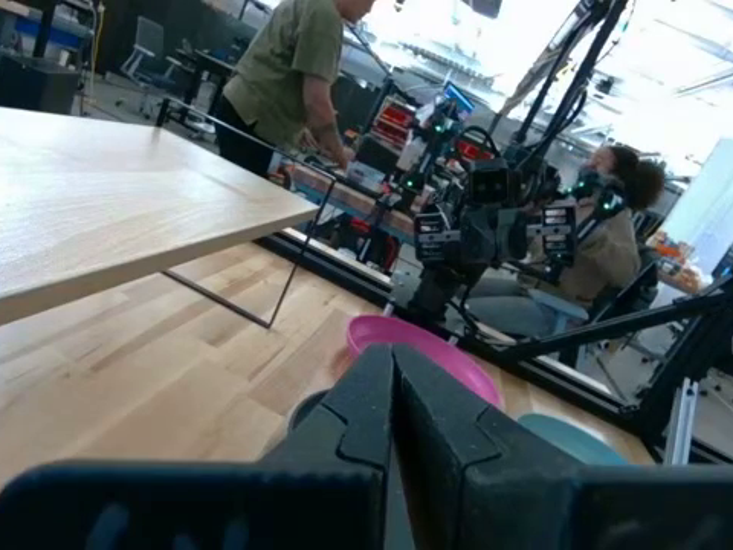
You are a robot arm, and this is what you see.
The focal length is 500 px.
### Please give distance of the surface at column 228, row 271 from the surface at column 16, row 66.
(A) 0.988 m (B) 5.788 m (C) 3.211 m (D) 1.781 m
C

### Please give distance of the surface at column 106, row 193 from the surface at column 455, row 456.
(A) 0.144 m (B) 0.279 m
B

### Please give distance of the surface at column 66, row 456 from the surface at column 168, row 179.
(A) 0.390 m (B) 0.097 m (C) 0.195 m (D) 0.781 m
C

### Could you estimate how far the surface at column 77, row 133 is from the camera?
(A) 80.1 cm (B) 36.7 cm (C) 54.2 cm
B

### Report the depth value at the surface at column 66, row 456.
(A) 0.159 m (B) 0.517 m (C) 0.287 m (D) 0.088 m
C

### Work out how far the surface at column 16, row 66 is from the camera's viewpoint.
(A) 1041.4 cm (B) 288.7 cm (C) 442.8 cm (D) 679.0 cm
B

